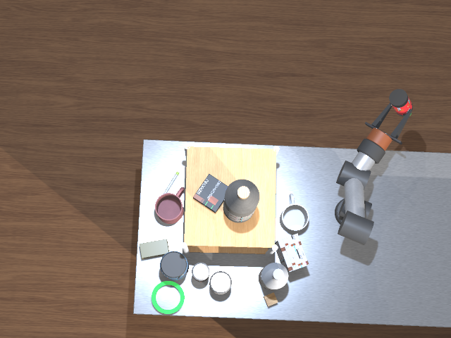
Find the distance between the can @ (220,282) and the bottle @ (400,101). Roughly is fine.
Answer: 0.7 m
Give the depth of the block @ (153,248) relative to the camera. Roughly is fine.
Answer: 2.6 m
In terms of depth, which comes first from the camera: the can @ (220,282) or the surface at (10,308)?
Answer: the can @ (220,282)
Can you tell me which is farther away, the surface at (20,55) or the bottle @ (400,101)?
Answer: the surface at (20,55)
From where this photo was taken, how far away is the surface at (269,238)? Roughly is fine.
Answer: 2.4 m
Please compare the surface at (269,275) and the surface at (148,79) and say which is nearer to the camera.
Answer: the surface at (269,275)
please estimate depth for the surface at (182,192)
Roughly is fine.
Answer: 2.7 m
